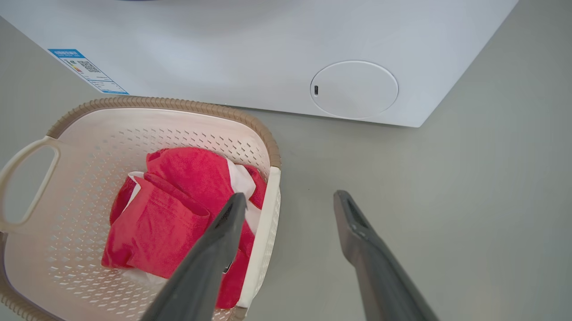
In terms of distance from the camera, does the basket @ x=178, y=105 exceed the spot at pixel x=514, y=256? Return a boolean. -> false
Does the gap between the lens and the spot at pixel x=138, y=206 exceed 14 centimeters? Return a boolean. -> true
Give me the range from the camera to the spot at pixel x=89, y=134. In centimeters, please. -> 27.4 centimeters
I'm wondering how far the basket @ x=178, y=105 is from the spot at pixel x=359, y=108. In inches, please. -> 9.3 inches
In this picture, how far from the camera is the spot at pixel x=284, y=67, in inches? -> 10.3 inches
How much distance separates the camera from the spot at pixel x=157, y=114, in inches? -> 10.0 inches
